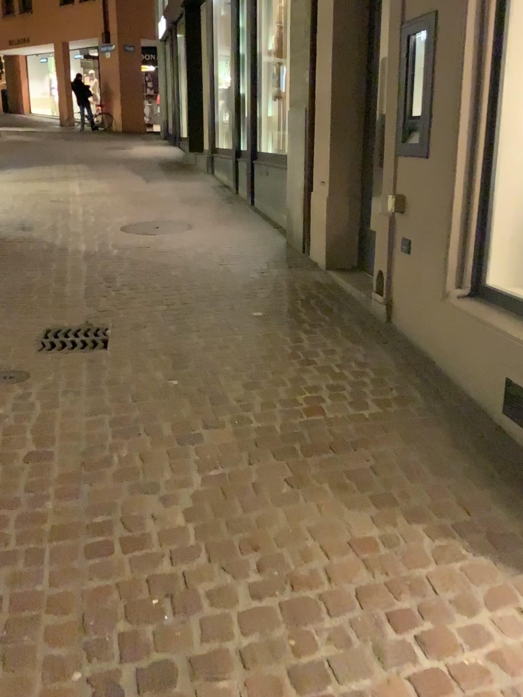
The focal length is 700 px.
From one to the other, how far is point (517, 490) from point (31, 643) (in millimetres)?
1603

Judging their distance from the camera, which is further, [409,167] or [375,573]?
[409,167]

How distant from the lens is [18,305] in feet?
14.9

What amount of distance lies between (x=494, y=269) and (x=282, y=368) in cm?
112

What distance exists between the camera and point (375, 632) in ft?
5.80

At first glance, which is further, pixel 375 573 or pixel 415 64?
pixel 415 64

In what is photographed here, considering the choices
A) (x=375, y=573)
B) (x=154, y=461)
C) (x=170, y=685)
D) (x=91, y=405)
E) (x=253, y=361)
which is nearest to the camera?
(x=170, y=685)

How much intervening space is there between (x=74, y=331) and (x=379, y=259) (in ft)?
5.96

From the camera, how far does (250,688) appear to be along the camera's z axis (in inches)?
63.7

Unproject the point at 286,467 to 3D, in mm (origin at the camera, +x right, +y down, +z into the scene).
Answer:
(92, 440, 2573)

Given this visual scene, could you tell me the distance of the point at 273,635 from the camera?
177 centimetres

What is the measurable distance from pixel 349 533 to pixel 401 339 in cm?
183

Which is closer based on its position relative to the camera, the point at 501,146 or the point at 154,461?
the point at 154,461

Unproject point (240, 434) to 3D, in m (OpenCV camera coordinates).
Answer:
(-0.09, 0.35, 2.82)

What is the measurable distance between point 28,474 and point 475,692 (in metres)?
1.67

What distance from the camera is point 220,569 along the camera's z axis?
2031 millimetres

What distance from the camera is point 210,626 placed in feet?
5.96

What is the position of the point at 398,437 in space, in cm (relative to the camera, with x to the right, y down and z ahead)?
(55, 36, 276)

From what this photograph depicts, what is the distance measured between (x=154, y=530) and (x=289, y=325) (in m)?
2.03

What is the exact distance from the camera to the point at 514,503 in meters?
2.30

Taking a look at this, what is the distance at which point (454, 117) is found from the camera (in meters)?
3.18

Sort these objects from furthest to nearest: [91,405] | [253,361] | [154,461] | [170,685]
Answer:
1. [253,361]
2. [91,405]
3. [154,461]
4. [170,685]

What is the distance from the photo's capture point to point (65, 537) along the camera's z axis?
7.16 ft
